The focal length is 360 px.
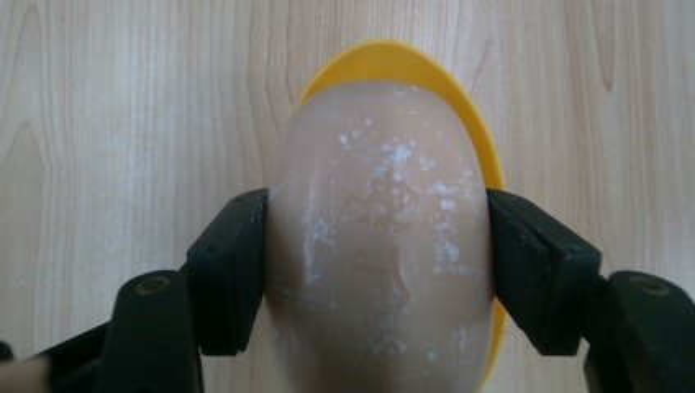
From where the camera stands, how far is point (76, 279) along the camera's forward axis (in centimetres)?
16.5

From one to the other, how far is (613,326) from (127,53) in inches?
8.42

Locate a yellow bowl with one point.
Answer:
(472, 123)

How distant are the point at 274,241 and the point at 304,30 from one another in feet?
0.446

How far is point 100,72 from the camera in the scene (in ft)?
0.572

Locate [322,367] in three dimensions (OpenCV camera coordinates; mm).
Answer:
(-5, 33, 68)

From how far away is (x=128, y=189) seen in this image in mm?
169

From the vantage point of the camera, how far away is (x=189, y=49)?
0.576 ft

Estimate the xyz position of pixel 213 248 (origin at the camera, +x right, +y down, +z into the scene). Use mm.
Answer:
(-25, 10, 66)

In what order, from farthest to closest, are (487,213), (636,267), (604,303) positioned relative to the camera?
(636,267) > (487,213) > (604,303)

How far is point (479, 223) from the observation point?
0.078 m

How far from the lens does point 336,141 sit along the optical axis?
73 mm

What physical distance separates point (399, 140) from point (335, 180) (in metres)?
0.016

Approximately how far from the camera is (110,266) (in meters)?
0.166

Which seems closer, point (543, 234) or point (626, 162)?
point (543, 234)

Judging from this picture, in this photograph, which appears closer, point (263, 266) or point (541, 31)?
point (263, 266)

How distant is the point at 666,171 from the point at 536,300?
0.513 feet

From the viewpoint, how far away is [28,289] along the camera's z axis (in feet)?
0.541
